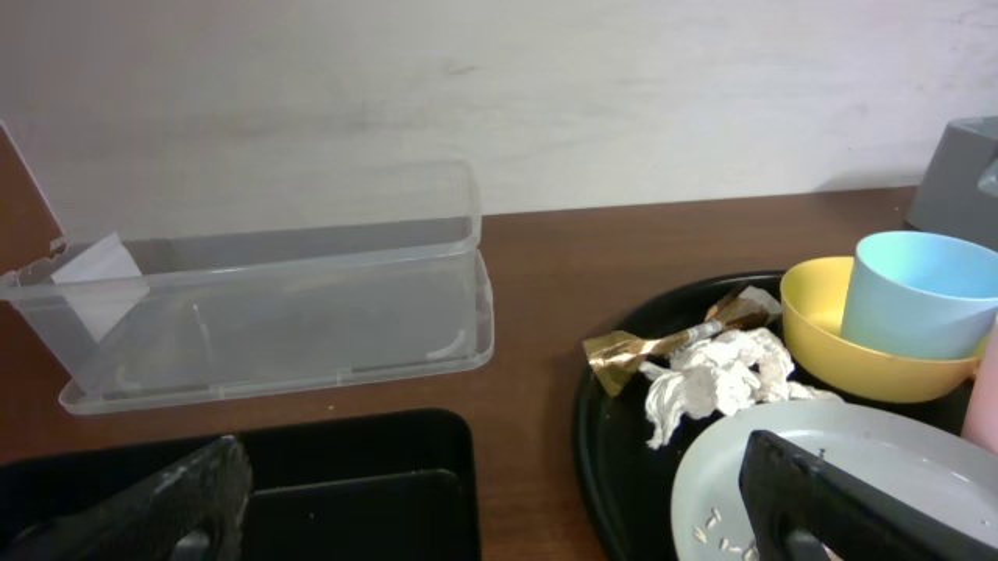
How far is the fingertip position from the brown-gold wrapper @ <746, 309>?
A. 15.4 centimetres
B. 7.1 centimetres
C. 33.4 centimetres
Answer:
C
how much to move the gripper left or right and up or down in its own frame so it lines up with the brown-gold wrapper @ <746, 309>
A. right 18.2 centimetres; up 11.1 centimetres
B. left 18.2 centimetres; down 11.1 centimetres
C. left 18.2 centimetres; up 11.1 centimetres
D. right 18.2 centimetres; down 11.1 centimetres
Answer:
D
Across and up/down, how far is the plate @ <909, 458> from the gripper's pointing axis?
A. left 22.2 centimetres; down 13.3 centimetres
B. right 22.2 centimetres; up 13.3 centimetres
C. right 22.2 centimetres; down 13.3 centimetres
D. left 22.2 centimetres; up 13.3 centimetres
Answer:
C
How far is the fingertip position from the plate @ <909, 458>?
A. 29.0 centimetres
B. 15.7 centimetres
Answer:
A
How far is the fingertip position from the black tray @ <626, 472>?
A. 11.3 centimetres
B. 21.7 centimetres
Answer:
B
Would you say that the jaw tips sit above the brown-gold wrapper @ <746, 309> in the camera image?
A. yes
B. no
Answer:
B
